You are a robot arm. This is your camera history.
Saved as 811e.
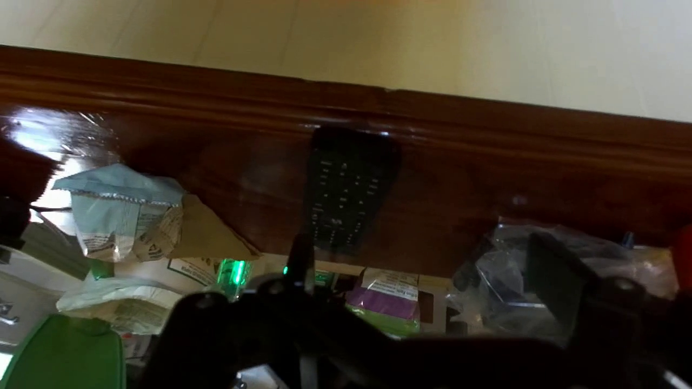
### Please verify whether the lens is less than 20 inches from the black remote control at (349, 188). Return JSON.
{"answer": true}

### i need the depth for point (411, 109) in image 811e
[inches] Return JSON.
{"answer_in": 9.7}

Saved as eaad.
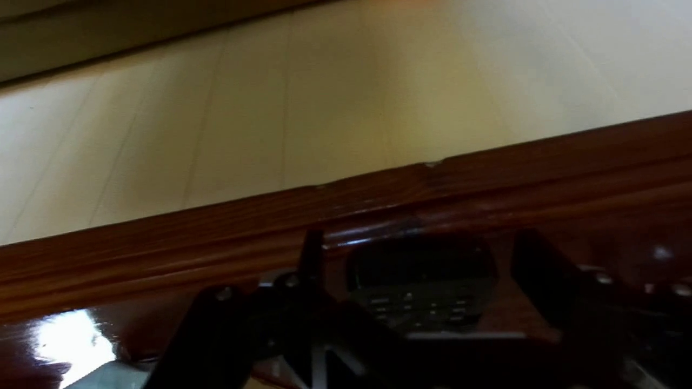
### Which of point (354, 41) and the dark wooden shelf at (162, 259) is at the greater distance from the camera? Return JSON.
{"answer": "point (354, 41)"}

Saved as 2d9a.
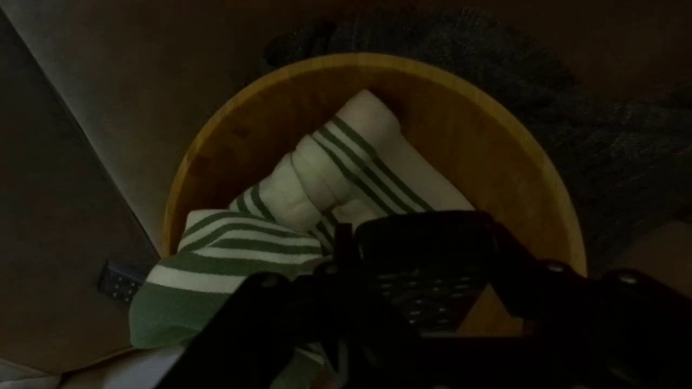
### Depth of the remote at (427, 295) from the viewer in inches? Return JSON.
{"answer_in": 6.1}

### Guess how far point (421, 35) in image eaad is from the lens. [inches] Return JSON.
{"answer_in": 15.7}

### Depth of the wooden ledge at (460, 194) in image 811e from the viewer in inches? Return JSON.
{"answer_in": 11.3}

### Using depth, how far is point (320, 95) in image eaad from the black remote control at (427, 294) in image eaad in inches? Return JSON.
{"answer_in": 9.9}

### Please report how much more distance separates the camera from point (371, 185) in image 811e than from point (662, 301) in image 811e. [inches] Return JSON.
{"answer_in": 5.7}

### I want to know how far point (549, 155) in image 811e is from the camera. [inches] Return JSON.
{"answer_in": 9.5}

